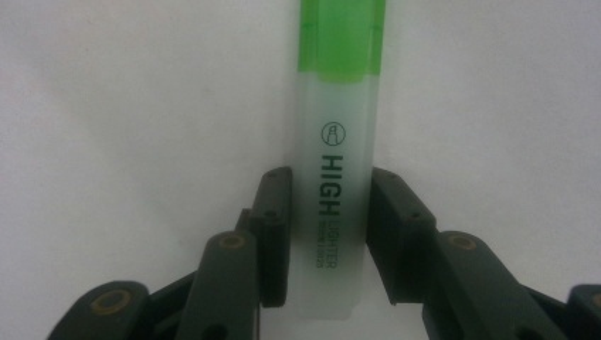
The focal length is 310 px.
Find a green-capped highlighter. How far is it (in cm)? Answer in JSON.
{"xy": [340, 23], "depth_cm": 7.5}
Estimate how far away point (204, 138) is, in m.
0.11
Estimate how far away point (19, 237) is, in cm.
11.9
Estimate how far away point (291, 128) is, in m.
0.11
